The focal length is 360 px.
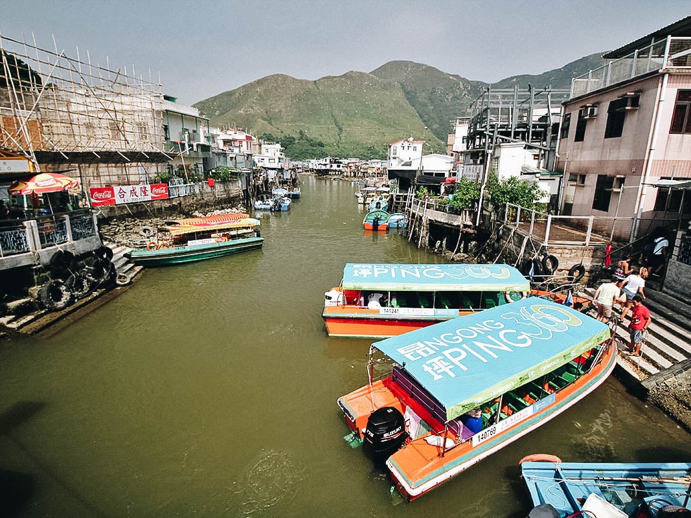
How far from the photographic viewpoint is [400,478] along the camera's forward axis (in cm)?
653

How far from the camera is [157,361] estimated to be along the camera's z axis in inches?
468

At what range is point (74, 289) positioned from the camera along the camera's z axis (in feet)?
48.9

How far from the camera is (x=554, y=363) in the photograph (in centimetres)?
760

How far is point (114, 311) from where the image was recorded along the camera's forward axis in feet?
50.5

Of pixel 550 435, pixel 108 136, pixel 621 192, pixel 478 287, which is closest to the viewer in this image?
pixel 550 435

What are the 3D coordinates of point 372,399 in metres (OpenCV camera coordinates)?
(0.60, 3.21, 8.34)

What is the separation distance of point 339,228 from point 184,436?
27538mm

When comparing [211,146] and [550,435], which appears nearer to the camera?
[550,435]

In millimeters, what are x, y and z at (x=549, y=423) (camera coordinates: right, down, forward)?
(5027, 4055, 9054)

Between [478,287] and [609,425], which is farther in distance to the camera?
[478,287]

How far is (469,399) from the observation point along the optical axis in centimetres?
645

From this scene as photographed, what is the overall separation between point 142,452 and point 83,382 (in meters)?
3.97

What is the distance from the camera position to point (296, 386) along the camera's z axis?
10677 millimetres

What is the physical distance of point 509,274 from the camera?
12924 mm

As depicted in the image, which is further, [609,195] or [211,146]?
[211,146]

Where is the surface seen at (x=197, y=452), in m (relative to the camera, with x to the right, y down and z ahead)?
(-3.41, 4.44, 8.32)

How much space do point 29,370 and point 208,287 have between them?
327 inches

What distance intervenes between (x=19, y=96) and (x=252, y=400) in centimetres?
3123

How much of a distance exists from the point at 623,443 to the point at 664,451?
0.71 metres

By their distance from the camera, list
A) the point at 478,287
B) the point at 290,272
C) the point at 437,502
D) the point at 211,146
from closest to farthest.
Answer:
the point at 437,502 < the point at 478,287 < the point at 290,272 < the point at 211,146

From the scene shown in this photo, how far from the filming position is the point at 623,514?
17.9 feet

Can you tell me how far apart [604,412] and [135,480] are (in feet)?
36.5
